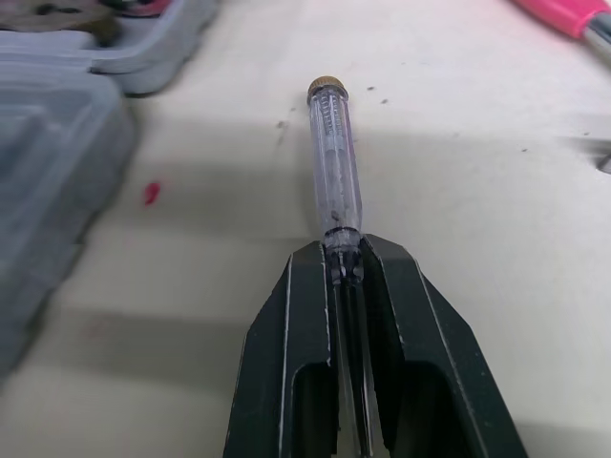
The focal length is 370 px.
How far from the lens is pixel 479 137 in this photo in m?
0.126

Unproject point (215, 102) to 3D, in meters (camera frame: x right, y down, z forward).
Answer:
(-0.034, -0.048, 0.141)

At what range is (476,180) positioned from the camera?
0.116m

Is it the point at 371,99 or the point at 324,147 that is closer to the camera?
the point at 324,147

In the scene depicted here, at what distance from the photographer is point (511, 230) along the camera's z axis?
4.20 inches

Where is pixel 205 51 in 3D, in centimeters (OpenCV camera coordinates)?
(-4.3, -7.5, 15.8)

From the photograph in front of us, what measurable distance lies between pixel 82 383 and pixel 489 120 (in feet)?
0.478

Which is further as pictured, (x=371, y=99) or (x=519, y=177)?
(x=371, y=99)

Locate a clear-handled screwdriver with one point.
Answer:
[333, 162]

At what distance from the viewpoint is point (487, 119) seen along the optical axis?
0.425 feet

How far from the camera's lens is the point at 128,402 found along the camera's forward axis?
3.48 inches

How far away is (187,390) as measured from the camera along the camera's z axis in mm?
89

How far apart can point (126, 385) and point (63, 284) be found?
37mm

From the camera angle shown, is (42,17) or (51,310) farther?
(42,17)

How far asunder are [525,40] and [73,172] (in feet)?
0.567

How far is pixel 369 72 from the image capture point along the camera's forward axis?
0.145 m

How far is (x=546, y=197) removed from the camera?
0.112m
